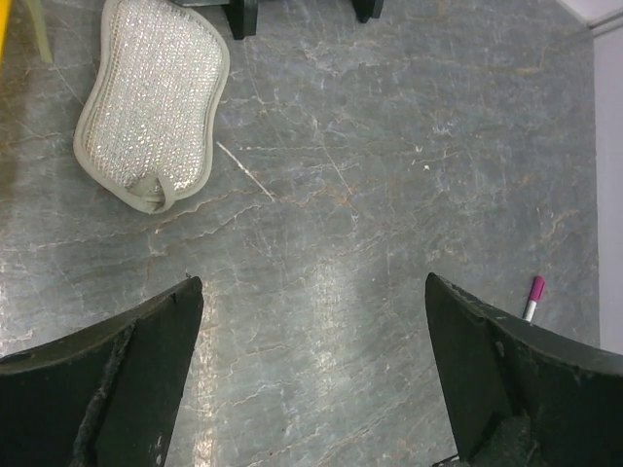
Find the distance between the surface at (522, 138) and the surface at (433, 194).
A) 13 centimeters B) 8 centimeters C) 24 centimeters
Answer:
C)
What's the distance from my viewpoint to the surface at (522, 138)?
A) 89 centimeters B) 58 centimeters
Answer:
B)
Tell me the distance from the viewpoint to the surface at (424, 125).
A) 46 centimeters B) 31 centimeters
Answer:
A)
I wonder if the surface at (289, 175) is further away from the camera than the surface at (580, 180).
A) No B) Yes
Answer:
A)
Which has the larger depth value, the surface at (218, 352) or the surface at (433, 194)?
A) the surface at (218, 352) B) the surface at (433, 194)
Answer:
B)
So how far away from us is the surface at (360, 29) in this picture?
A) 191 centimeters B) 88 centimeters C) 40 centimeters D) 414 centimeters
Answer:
C)
